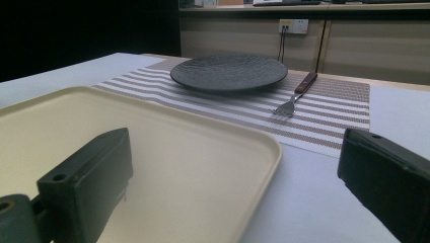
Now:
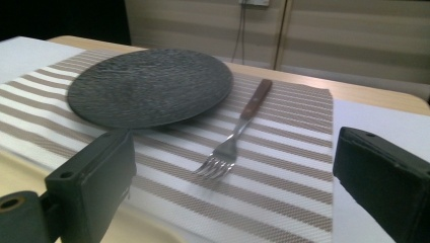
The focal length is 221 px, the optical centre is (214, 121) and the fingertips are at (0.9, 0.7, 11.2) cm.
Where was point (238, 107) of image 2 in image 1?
[291, 88]
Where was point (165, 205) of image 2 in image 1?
[251, 129]
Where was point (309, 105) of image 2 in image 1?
[349, 88]
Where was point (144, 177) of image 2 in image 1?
[233, 118]
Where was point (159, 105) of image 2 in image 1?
[233, 84]
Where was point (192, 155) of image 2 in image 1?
[262, 109]
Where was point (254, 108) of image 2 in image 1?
[304, 87]
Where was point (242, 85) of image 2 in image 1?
[292, 78]
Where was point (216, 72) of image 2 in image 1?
[273, 67]
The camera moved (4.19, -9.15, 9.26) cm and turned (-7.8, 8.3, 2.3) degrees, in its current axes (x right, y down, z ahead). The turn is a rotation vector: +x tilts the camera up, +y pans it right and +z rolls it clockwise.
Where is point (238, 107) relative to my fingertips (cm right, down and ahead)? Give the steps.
Same point in image 1: (291, 88)
Lens distortion: small
With the camera's turn undone = (291, 88) rotated by (7.8, -8.3, -2.3) degrees = (256, 56)
Shift in y = 56 - 107 = -51 px
Pixels from centre = 56 - 121 = -65 px
Depth = (focal length * move down - pixels from centre * move ahead) / shift = (221 * (-9.15) - (-65) * 9.26) / (-51) = (-2022.15 - (-601.9)) / (-51) = -1420.25 / (-51) = 27.8 cm
Right of the camera = (x - centre x) * depth / focal length = (238 - 214) * 27.8 / 221 = 3.0 cm
Down from the camera = (y - centre y) * depth / focal length = (107 - 121) * 27.8 / 221 = -1.8 cm
Offset = (right, down, depth) - fingertips = (3.0, -1.8, 27.8) - (0.9, 0.7, 11.2) = (2.1, -2.5, 16.6) cm
Between the fingers? no
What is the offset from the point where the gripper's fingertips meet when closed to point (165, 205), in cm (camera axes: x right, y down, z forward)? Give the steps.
Same point in image 1: (251, 129)
Lens distortion: small
With the camera's turn undone = (251, 129) rotated by (7.8, -8.3, -2.3) degrees = (218, 98)
Shift in y = 98 - 205 = -107 px
Pixels from centre = 98 - 121 = -23 px
Depth = (focal length * move down - pixels from centre * move ahead) / shift = (221 * (-9.15) - (-23) * 9.26) / (-107) = (-2022.15 - (-212.98)) / (-107) = -1809.17 / (-107) = 16.9 cm
Right of the camera = (x - centre x) * depth / focal length = (165 - 214) * 16.9 / 221 = -3.7 cm
Down from the camera = (y - centre y) * depth / focal length = (205 - 121) * 16.9 / 221 = 6.4 cm
Offset = (right, down, depth) - fingertips = (-3.7, 6.4, 16.9) - (0.9, 0.7, 11.2) = (-4.6, 5.7, 5.7) cm
Between the fingers? no
